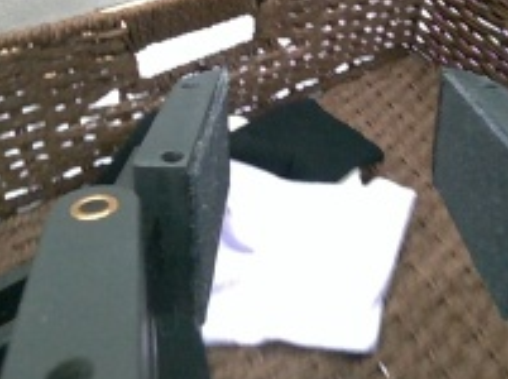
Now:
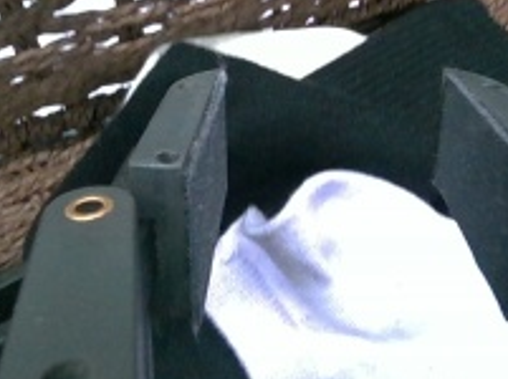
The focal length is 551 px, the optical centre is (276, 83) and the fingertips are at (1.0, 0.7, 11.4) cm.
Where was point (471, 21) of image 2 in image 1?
[313, 111]
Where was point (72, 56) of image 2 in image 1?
[96, 130]
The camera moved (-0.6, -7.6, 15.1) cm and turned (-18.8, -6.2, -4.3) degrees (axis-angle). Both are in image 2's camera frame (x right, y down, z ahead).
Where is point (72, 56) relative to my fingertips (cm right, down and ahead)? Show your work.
In image 1: (96, 130)
Lens distortion: small
Corrected for the turn = (96, 130) rotated by (18.8, 6.2, 4.3) degrees = (160, -64)
Parallax in y = -64 - 56 = -120 px
Pixels from centre = -64 - 83 = -147 px
Depth = (focal length * move down - pixels from centre * move ahead) / parallax = (551 * (-7.6) - (-147) * 15.1) / (-120) = (-4187.6 - (-2219.7)) / (-120) = -1967.9 / (-120) = 16.4 cm
Right of the camera = (x - centre x) * depth / focal length = (72 - 276) * 16.4 / 551 = -6.1 cm
Down from the camera = (y - centre y) * depth / focal length = (56 - 83) * 16.4 / 551 = -0.8 cm
Offset = (right, down, depth) - fingertips = (-6.1, -0.8, 16.4) - (1.0, 0.7, 11.4) = (-7.1, -1.5, 5.0) cm
Would the fingertips close on that exact spot? no
